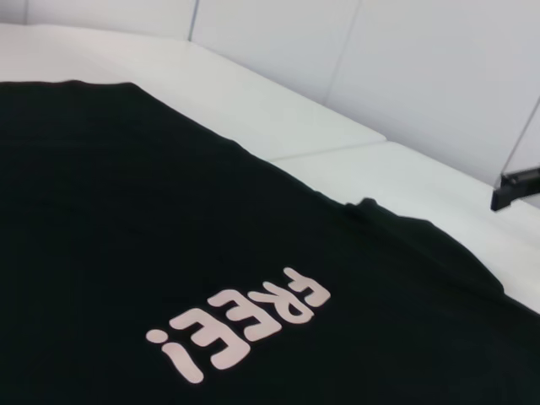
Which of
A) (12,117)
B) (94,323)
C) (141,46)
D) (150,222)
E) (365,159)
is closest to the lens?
(94,323)

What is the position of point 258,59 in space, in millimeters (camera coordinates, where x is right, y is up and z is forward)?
(-12, 310, 1098)

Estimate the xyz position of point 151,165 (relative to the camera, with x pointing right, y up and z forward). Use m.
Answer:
(-0.119, 0.041, 0.542)

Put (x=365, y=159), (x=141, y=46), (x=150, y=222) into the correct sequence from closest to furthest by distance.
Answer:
(x=150, y=222) → (x=365, y=159) → (x=141, y=46)

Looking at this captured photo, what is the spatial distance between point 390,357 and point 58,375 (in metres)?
0.22

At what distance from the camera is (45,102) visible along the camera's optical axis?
2.011 feet

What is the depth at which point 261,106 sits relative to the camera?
89.0 centimetres

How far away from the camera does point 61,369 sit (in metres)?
0.28

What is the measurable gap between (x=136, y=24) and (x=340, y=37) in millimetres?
416

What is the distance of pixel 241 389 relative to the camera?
29.9 centimetres

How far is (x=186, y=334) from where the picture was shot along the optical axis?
32.8 centimetres

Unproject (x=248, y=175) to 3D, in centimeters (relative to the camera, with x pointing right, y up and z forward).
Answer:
(-1.8, 3.4, 59.0)

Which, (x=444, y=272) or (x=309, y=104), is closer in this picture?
(x=444, y=272)

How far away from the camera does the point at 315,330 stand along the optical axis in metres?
0.37

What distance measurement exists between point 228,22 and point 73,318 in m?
0.93

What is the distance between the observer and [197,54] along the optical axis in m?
1.10

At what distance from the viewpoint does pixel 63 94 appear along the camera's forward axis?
2.152 feet

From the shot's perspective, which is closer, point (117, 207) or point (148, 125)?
point (117, 207)

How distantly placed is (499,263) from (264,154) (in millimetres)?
311

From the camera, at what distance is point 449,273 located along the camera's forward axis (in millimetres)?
504

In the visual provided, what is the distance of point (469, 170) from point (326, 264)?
1.799 feet

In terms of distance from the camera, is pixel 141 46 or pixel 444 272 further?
pixel 141 46

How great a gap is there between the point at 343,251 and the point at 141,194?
0.20 metres
